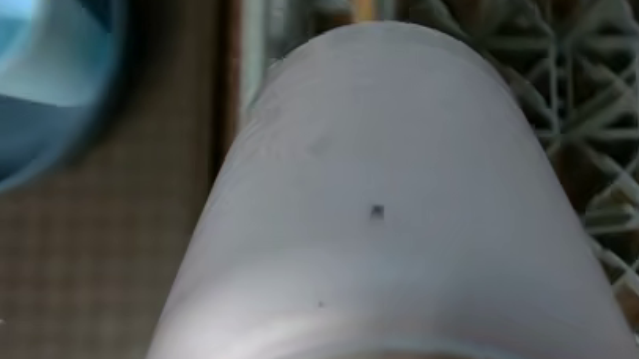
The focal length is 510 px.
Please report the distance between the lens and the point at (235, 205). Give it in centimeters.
8
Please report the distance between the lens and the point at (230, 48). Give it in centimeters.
33
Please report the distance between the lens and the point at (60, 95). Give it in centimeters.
31
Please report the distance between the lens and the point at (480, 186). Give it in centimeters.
7
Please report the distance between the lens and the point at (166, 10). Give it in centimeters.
34
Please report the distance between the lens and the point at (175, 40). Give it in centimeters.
33
